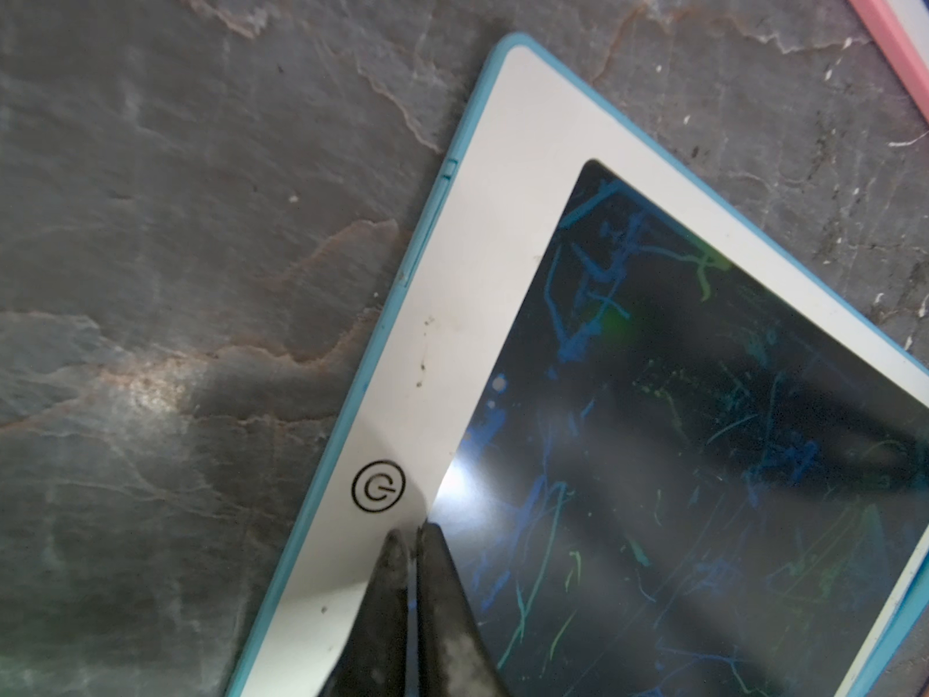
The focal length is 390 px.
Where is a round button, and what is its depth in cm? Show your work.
Pixel: (380, 480)
Opposite edges: (357, 506), (398, 466)
Apparent size = sqrt((398 - 357)^2 + (506 - 466)^2) = 57 px
Physical size: about 1.3 cm
Distance = focal length * physical size / apparent size = 390 * 1.3 / 57 = 8.9 cm
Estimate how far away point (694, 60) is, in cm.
9.5
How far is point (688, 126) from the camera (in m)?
0.098
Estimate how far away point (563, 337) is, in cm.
9.5
